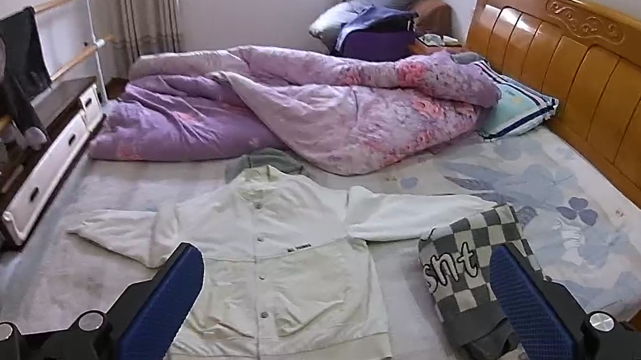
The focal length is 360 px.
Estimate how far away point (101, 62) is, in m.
2.868
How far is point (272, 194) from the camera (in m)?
1.043
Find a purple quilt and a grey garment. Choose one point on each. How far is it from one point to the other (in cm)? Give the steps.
Purple quilt: pixel (353, 116), depth ≈ 128.5 cm
Grey garment: pixel (268, 156), depth ≈ 120.0 cm
Offset across the image ≈ 32.1 cm
Depth offset = 128.5 − 120.0 = 8.5 cm
Total distance = √(offset across the image² + depth offset²) = √(32.1² + 8.5²) = 33.2 cm
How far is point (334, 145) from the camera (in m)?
1.222
